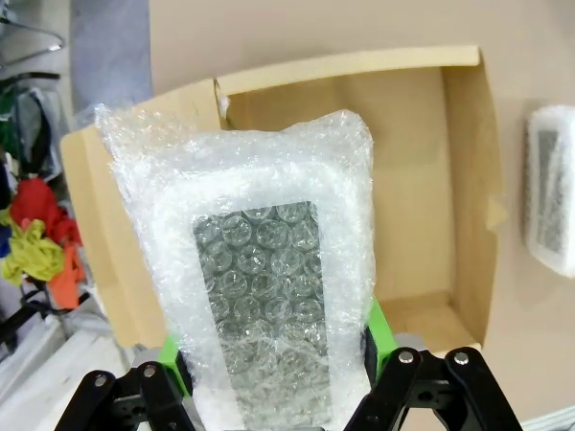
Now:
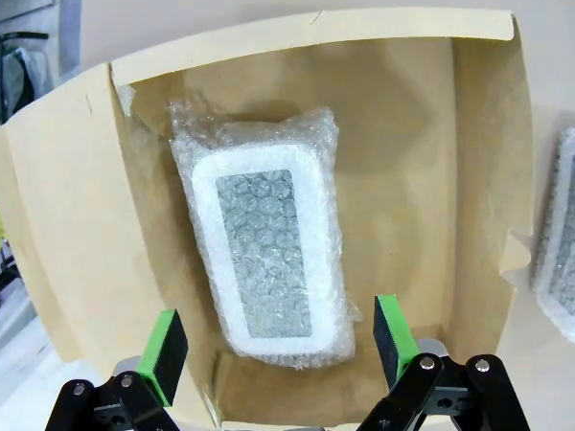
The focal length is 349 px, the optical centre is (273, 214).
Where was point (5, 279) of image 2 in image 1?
[25, 314]
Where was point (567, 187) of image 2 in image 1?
[537, 155]
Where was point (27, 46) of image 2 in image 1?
[40, 86]
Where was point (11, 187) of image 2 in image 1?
[91, 189]
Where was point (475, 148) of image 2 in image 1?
[462, 132]
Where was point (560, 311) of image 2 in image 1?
[545, 253]
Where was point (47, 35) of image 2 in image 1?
[58, 76]
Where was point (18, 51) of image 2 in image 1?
[33, 90]
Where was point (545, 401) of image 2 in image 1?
[558, 353]
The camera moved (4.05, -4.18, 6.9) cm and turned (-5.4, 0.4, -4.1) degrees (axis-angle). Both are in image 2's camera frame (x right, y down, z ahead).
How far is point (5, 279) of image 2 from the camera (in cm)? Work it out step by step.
Match in image 1: (25, 314)
Lens distortion: too large to triangulate
Estimated depth ~ 130.4 cm
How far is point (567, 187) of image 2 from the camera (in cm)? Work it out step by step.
Match in image 1: (537, 155)
Lens distortion: too large to triangulate
Estimated depth ~ 18.0 cm
